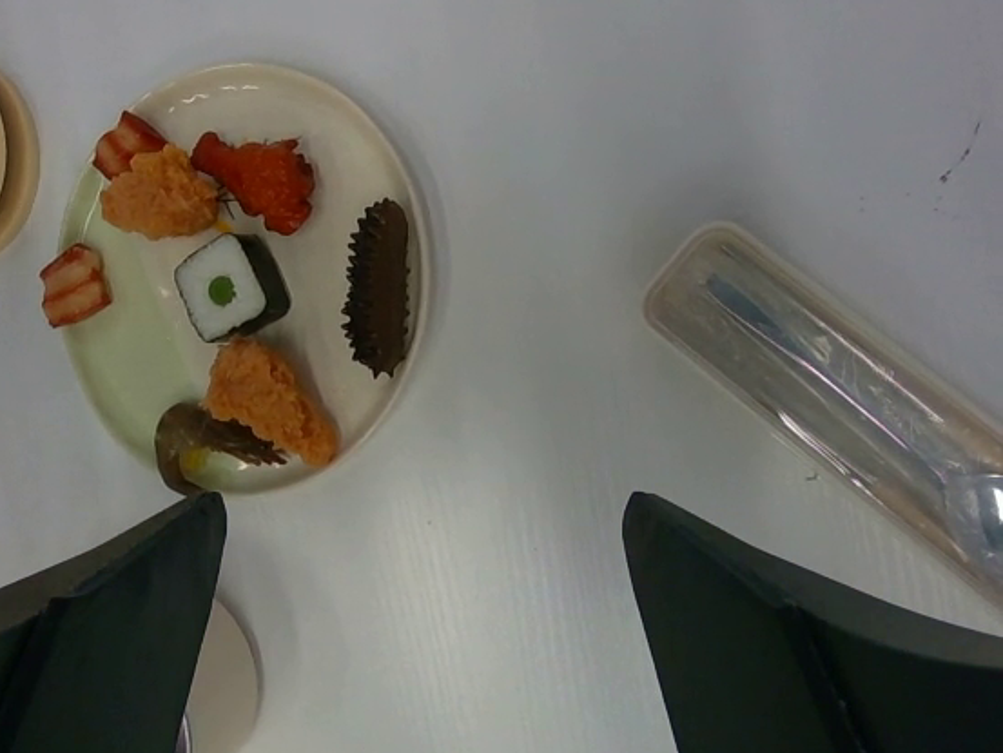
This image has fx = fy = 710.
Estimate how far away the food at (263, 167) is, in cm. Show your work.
Actual size ~ 3.6 cm
Edge pixels: (235, 198), (289, 140)
Size in the image = sqrt((289 - 235)**2 + (198 - 140)**2) = 79 px
Depth = focal length * actual size / size in the image = 710 * 3.6 / 79 = 32.4 cm
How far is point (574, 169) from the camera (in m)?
0.303
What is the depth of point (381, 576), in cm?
34.7
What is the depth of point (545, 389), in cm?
31.4
